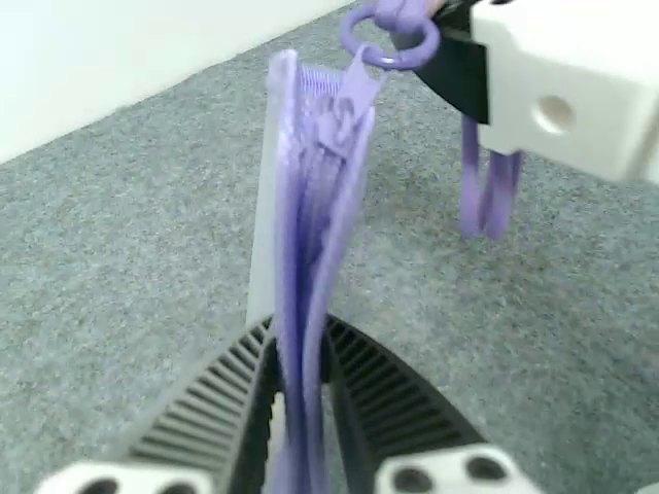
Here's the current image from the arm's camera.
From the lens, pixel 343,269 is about 0.350 metres away.
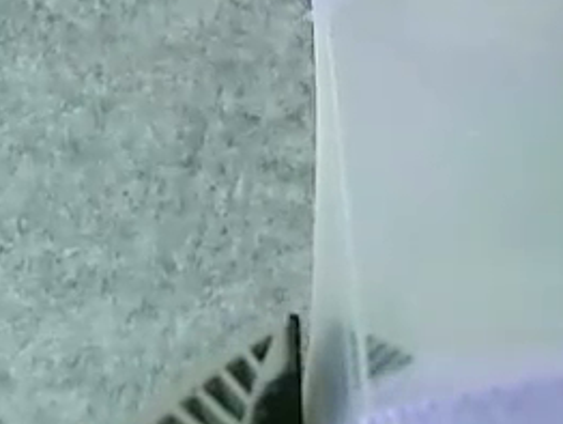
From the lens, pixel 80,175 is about 0.283 metres away.
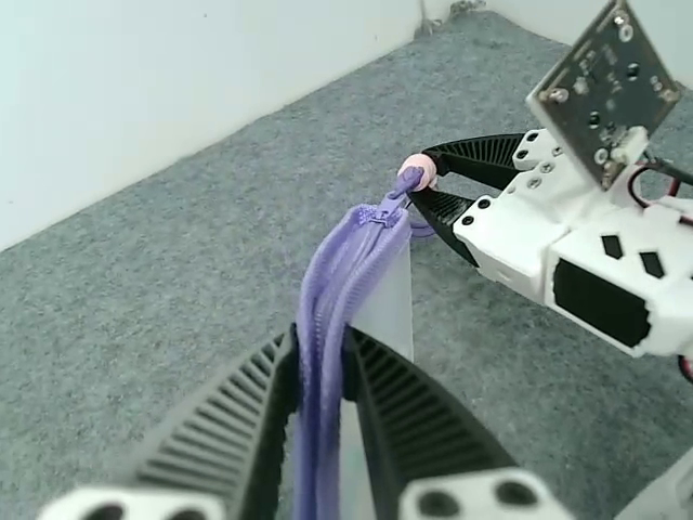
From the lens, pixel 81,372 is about 0.381 metres away.
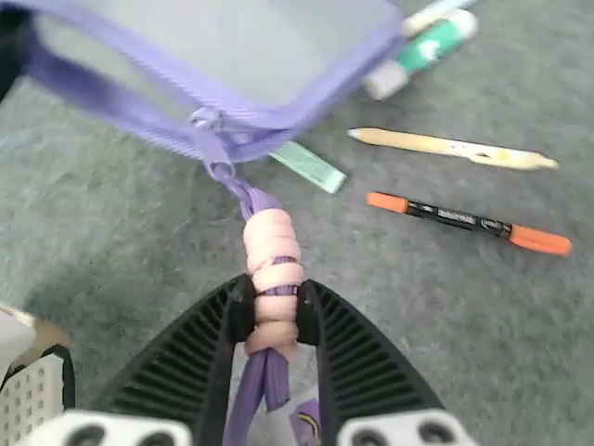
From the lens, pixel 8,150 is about 0.310 metres away.
